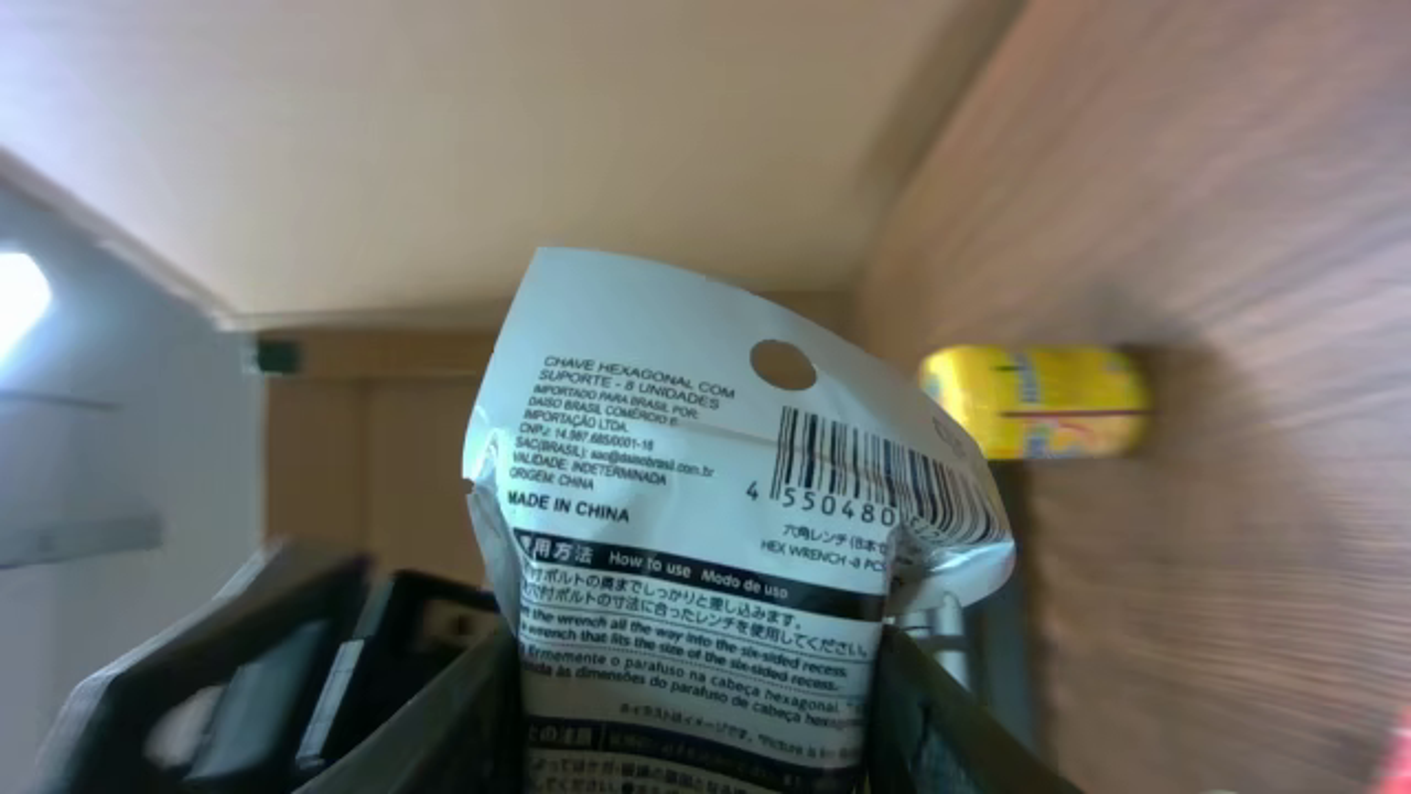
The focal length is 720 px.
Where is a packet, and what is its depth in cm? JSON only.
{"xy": [713, 508], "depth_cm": 8.3}
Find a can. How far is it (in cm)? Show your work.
Position in the image: (1046, 400)
Opposite edges: (1035, 347), (1035, 457)
Size in pixels = 457 - 347 = 110 px
Actual size ~ 5.2 cm
Depth = focal length * actual size / size in pixels = 720 * 5.2 / 110 = 34.0 cm
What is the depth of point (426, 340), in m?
0.941
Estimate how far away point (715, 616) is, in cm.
8.3
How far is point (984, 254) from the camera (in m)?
0.508
